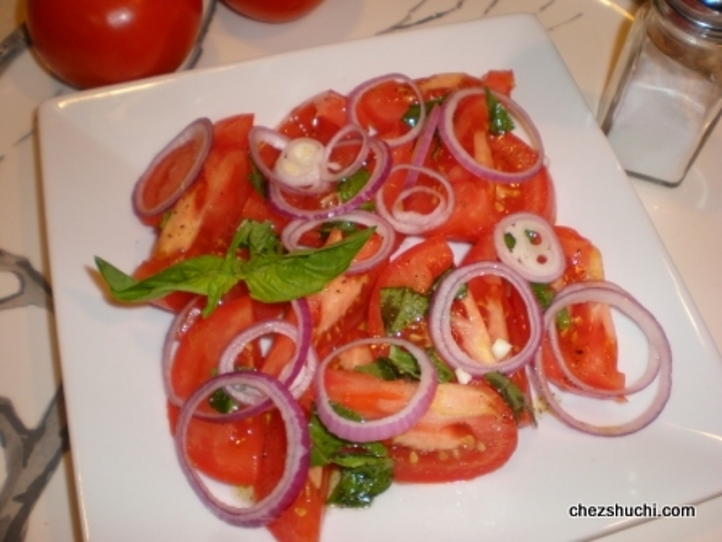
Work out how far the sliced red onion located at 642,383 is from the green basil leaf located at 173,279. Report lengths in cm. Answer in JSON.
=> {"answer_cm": 16.3}
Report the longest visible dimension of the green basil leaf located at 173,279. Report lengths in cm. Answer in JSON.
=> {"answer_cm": 4.3}
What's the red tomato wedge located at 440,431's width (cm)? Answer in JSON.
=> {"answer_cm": 3.3}
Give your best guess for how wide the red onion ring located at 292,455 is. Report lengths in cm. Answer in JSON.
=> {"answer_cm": 4.8}
